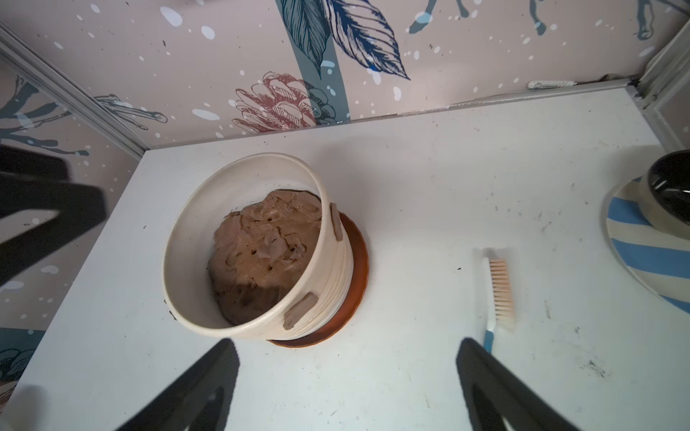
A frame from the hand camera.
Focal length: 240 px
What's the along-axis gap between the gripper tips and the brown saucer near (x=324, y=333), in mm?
Projected onto the approach axis, the distance from the fingertips to the brown saucer near (x=324, y=333) comes to 170 millimeters.
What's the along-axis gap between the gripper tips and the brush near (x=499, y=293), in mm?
Projected onto the approach axis, the distance from the fingertips to the brush near (x=499, y=293) comes to 173 millimeters.
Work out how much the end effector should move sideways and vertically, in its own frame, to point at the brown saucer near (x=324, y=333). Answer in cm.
To line the gripper up with the brown saucer near (x=324, y=333) in its own frame, it should move 3.2 centimeters to the left and 20.3 centimeters down.
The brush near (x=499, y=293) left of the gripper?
no
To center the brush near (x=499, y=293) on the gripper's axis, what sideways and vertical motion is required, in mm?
To line the gripper up with the brush near (x=499, y=293) in its own frame, it should move 194 millimeters to the right and 137 millimeters down.
